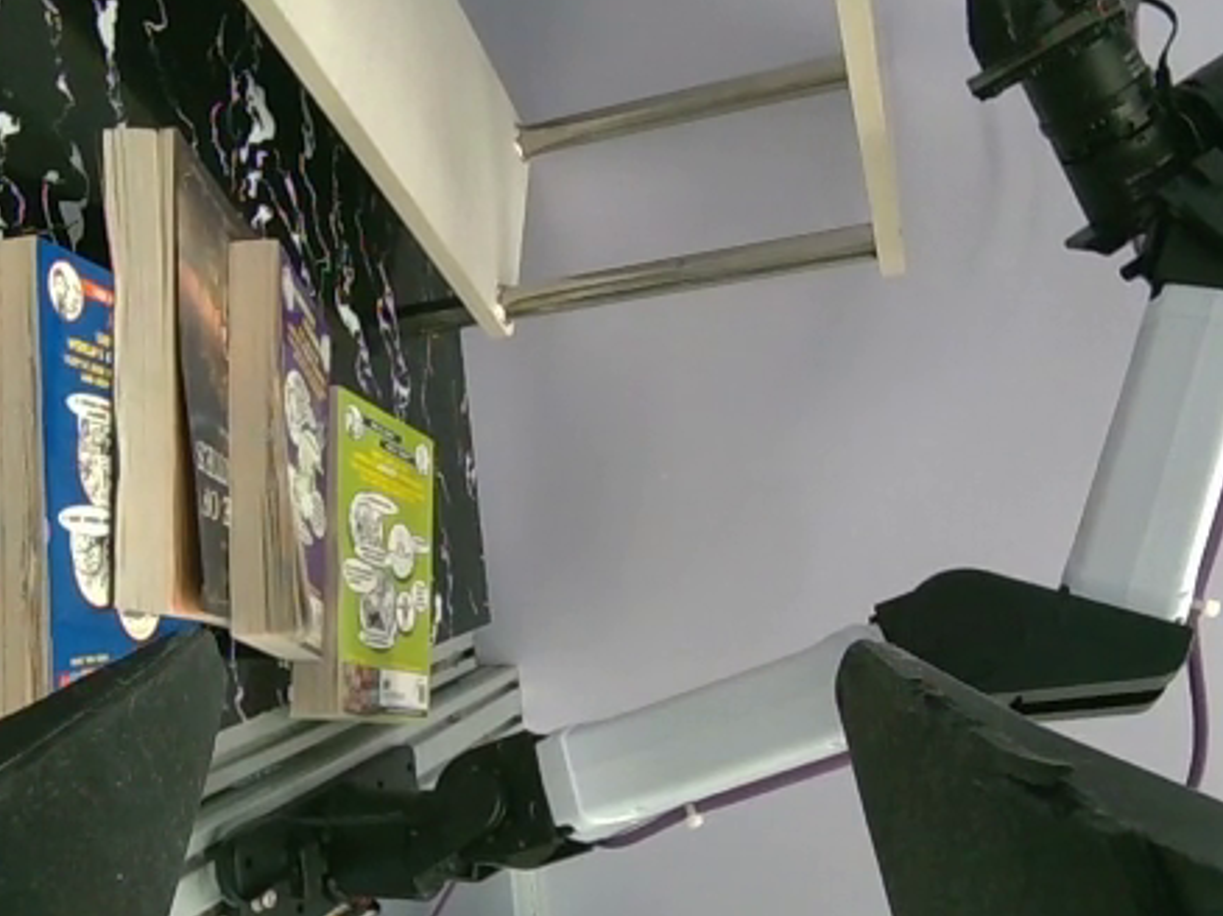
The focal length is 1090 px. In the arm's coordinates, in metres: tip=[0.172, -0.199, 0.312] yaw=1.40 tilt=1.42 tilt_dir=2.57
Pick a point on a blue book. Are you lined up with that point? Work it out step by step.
Blue book: pixel (40, 303)
Going straight down, the gripper lands: left of the picture
Gap right in the picture ≈ 0.135 m
Gap up in the picture ≈ 0.167 m
Picture right, in the arm's axes = (cos(yaw), sin(yaw)) = (cos(1.40), sin(1.40)) = (0.170, 0.985)
Picture up, in the arm's axes = (-sin(yaw), cos(yaw)) = (-0.985, 0.170)
Move = gap right × picture right + gap up × picture up = 0.135 × (0.170, 0.985) + 0.167 × (-0.985, 0.170) = (-0.142, 0.161) m
Goal = tip + move = (0.172, -0.199) + (-0.142, 0.161) = (0.030, -0.038) m
Length of the move = √((-0.142)² + 0.161²) = 0.215 m
Lined up (within 0.02 m)? 0.215 ≥ 0.02, so no
